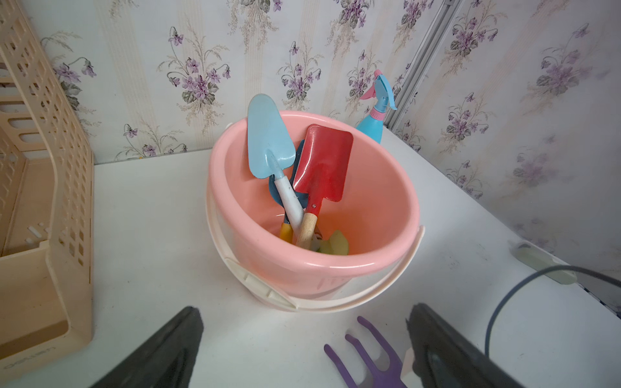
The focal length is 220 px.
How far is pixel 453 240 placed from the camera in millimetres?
472

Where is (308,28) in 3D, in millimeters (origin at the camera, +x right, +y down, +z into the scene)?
(3, -333, 475)

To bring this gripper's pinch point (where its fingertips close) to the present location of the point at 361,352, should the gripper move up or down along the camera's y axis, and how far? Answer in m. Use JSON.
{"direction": "down", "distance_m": 0.140}

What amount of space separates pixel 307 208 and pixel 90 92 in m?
0.389

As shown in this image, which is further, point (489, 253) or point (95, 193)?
point (489, 253)

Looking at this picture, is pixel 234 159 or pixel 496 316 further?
pixel 496 316

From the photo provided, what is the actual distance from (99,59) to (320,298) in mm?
451

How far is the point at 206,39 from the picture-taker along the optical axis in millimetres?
389

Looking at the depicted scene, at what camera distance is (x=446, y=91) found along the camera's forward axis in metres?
0.691

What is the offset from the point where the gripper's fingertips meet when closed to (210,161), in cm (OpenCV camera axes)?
(-8.9, -7.7, 10.7)

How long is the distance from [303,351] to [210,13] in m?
0.506

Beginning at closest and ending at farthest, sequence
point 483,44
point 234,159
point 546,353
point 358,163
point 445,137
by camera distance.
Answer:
point 234,159 → point 358,163 → point 546,353 → point 483,44 → point 445,137

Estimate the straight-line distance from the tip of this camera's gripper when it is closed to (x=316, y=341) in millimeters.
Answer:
229

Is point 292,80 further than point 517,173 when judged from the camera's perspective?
No

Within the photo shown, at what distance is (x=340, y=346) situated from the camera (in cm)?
28.4

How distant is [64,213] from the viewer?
24.4cm

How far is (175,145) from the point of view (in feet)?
1.539

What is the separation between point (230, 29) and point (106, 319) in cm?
45.0

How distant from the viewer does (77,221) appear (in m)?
0.269

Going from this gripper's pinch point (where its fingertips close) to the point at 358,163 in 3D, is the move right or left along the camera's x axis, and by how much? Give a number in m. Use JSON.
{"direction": "right", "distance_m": 0.071}

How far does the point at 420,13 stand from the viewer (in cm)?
60.0

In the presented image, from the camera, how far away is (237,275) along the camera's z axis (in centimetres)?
20.9

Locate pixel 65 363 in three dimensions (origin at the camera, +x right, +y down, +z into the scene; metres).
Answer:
(-0.241, 0.162, 0.217)

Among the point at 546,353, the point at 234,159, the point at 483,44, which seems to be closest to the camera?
the point at 234,159

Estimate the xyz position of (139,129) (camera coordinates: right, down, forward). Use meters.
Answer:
(-0.318, -0.111, 0.415)

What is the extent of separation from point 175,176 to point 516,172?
0.846 m

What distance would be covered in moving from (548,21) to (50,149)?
94.0 centimetres
